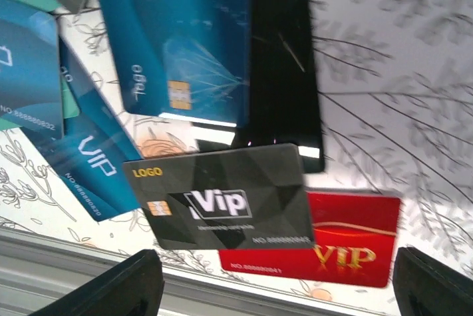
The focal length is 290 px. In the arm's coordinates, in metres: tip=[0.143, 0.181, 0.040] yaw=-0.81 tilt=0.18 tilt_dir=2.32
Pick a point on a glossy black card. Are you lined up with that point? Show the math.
Glossy black card: at (221, 199)
Going straight down, the gripper lands at: (295, 206)
Gap right in the image ≈ -0.035 m
Gap up in the image ≈ 0.000 m
Image right, in the arm's axes = (cos(yaw), sin(yaw)) = (cos(-0.81), sin(-0.81)) = (0.689, -0.724)
Image up, in the arm's axes = (-sin(yaw), cos(yaw)) = (0.724, 0.689)
Move = gap right × image right + gap up × image up = -0.035 × (0.689, -0.724) + 0.000 × (0.724, 0.689) = (-0.024, 0.025) m
Target = tip + move = (0.143, 0.181) + (-0.024, 0.025) = (0.119, 0.206) m
Distance to move = √((-0.024)² + 0.025²) = 0.035 m
Lined up (within 0.02 m)? 0.035 ≥ 0.02, so no
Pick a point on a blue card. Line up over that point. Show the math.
Blue card: at (26, 76)
Going straight down, the gripper lands at: (295, 206)
Gap right in the image ≈ -0.116 m
Gap up in the image ≈ 0.055 m
Image right, in the arm's axes = (cos(yaw), sin(yaw)) = (cos(-0.81), sin(-0.81)) = (0.689, -0.724)
Image up, in the arm's axes = (-sin(yaw), cos(yaw)) = (0.724, 0.689)
Move = gap right × image right + gap up × image up = -0.116 × (0.689, -0.724) + 0.055 × (0.724, 0.689) = (-0.040, 0.122) m
Target = tip + move = (0.143, 0.181) + (-0.040, 0.122) = (0.103, 0.303) m
Distance to move = √((-0.040)² + 0.122²) = 0.128 m
Lined up before the move (within 0.02 m)? 0.128 ≥ 0.02, so no
